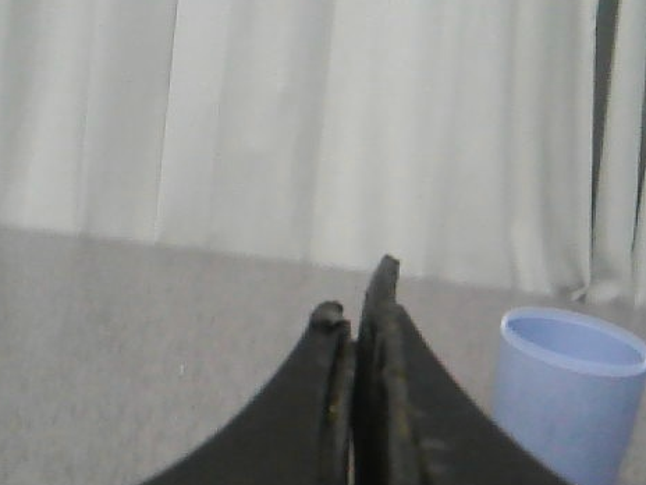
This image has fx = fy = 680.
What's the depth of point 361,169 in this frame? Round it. 31 inches
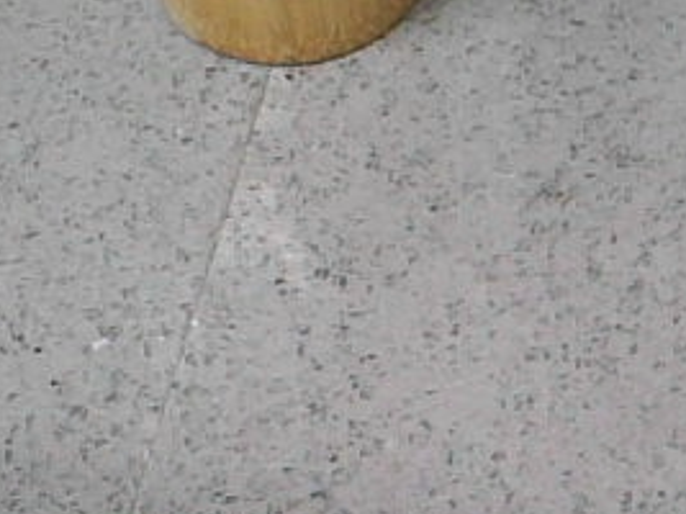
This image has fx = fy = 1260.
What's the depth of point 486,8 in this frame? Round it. 15 inches
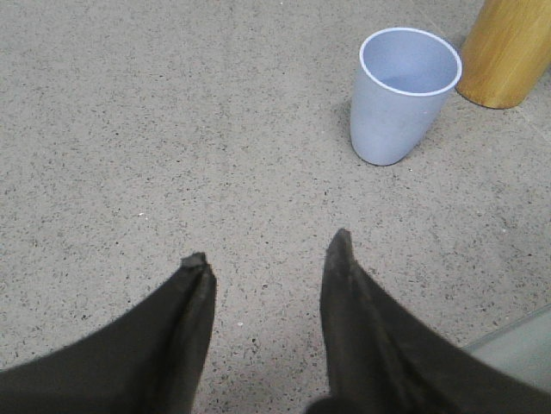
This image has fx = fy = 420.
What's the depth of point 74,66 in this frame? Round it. 18 inches
